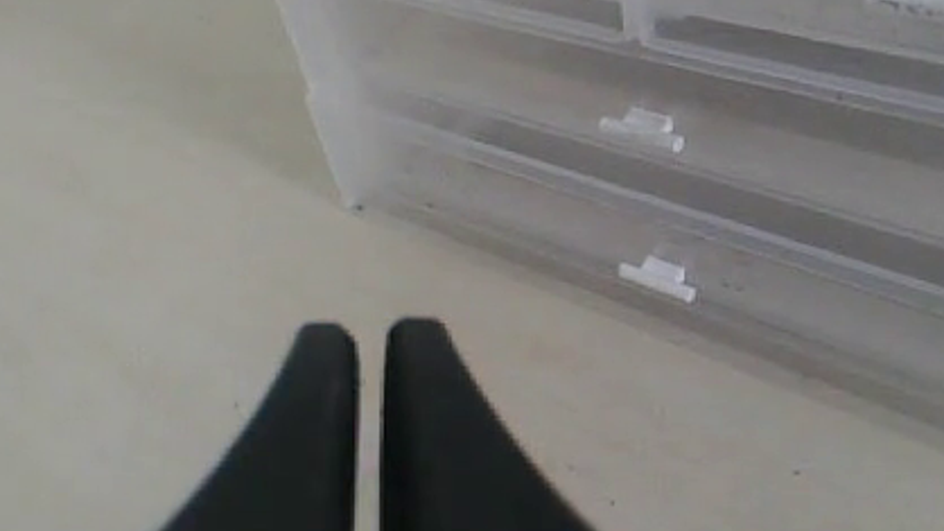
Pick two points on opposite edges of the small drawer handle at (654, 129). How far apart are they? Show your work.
Real span ≈ 3.0 cm
Edge pixels: (605, 117), (683, 137)
Apparent span = √((683 − 605)² + (137 − 117)²) = 81 px
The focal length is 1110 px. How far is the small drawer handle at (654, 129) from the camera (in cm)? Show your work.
Depth = focal length × real span / apparent span = 1110 × 3.0 / 81 = 41.1 cm
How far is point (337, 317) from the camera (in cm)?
51.5
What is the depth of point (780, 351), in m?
0.432
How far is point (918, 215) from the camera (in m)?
0.354
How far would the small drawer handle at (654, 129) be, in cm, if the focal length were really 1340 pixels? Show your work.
Depth = focal length × real span / apparent span = 1340 × 3.0 / 81 = 49.6 cm
